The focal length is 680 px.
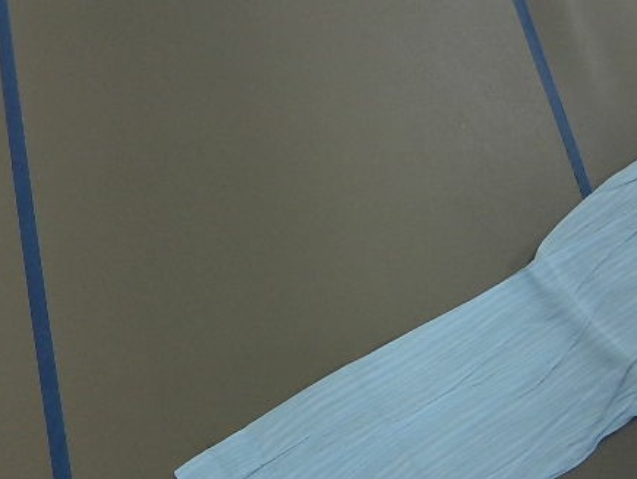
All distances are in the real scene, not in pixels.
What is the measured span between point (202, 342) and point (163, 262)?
0.06 meters

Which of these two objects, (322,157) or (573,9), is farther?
(573,9)

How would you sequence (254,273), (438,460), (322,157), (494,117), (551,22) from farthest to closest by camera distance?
(551,22), (494,117), (322,157), (254,273), (438,460)

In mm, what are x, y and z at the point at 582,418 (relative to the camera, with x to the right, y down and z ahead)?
(183, 124, 457)

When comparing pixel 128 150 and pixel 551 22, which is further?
pixel 551 22

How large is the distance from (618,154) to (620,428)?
21.7 centimetres

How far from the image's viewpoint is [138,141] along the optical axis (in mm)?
484

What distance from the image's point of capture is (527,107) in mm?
540

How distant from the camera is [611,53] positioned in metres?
0.57

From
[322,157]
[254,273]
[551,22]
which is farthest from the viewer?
[551,22]

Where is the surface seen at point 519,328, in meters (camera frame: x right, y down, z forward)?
(0.142, 0.063, 0.474)

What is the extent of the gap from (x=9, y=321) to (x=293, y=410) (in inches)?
7.26

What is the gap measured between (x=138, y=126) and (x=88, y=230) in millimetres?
83

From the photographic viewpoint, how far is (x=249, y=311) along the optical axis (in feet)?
1.49

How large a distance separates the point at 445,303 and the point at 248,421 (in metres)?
0.16

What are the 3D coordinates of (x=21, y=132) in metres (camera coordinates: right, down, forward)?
(-0.199, -0.071, 0.474)

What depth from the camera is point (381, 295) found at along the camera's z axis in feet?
1.54

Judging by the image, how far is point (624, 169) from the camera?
533 mm

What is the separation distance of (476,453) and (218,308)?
19.6cm

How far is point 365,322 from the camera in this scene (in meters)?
0.46

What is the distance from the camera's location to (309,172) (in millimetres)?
494

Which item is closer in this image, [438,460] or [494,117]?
[438,460]

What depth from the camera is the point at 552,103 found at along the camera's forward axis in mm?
545
